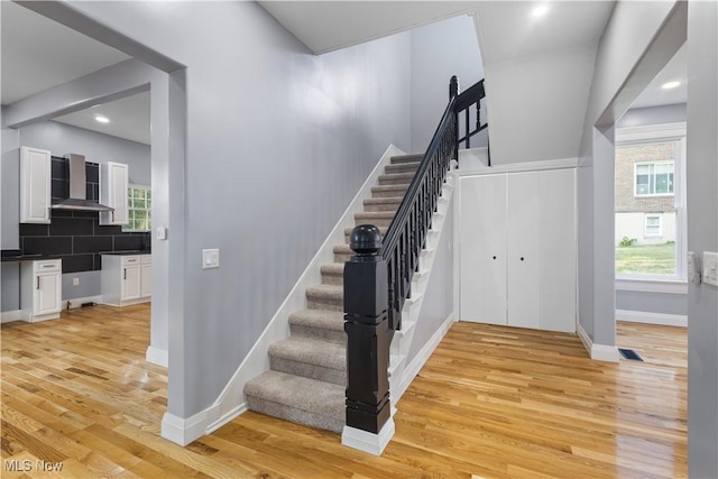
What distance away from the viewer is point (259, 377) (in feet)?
7.77

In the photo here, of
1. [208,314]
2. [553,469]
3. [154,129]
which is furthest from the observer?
[154,129]

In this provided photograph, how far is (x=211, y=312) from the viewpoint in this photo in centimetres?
207

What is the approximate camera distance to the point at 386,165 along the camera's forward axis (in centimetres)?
474

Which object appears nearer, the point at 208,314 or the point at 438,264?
the point at 208,314

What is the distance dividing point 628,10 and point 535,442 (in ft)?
8.67

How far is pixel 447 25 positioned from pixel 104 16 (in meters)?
5.52

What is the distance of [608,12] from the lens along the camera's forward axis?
2420 mm

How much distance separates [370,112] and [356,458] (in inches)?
150

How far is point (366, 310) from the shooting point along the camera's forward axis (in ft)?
5.93

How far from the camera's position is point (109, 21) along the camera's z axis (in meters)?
1.51

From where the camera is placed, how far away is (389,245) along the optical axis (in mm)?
2189

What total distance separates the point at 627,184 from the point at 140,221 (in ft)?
26.7

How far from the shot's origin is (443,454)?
1.77 m

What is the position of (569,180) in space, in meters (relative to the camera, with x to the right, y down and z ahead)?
(2.43, -0.69, 3.83)

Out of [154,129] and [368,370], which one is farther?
[154,129]

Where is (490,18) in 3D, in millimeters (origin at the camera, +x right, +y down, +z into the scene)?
(1001, -1679, 2521)

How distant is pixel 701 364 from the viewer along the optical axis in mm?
1229

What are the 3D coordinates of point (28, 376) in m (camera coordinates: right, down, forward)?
(-2.77, 1.15, 2.79)

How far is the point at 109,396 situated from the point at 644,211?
606cm

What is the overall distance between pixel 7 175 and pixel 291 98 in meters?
4.60

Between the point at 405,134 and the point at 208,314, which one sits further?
the point at 405,134

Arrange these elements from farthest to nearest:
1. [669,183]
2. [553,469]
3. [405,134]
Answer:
[405,134] > [669,183] > [553,469]
